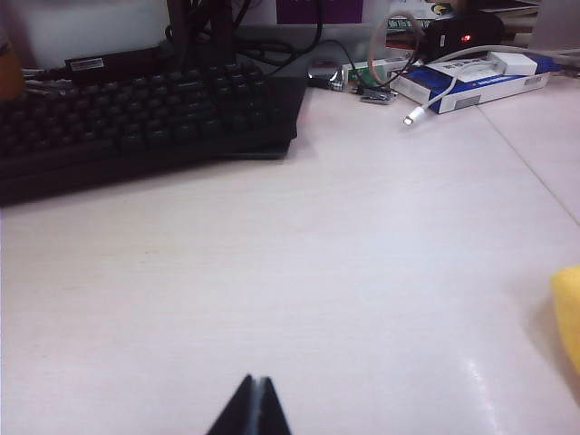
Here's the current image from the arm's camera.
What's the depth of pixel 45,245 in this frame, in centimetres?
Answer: ~31.7 cm
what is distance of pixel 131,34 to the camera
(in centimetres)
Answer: ~55.4 cm
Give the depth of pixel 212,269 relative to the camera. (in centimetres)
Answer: ~29.1 cm
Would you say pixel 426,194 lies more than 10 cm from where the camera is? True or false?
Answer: True
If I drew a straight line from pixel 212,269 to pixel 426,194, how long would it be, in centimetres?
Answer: ~19.3 cm
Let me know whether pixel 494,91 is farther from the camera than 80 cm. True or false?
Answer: False
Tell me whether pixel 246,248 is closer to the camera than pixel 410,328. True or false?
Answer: False
